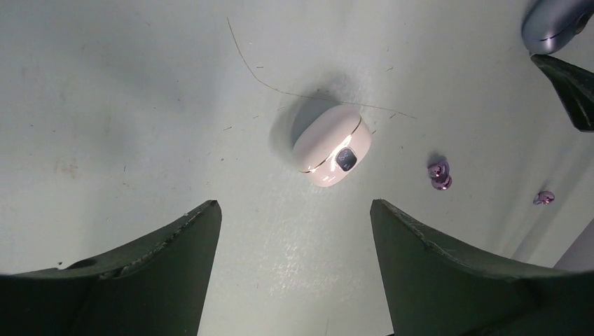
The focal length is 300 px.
> A card covers exactly one half of the image, right or left. Which half must it be if the part of the purple case at pixel (x=553, y=24) is showing?
left
> Which half of the frame is the worse place to drop a tool that must not touch the part of the purple case at pixel (x=553, y=24), left or right?
right
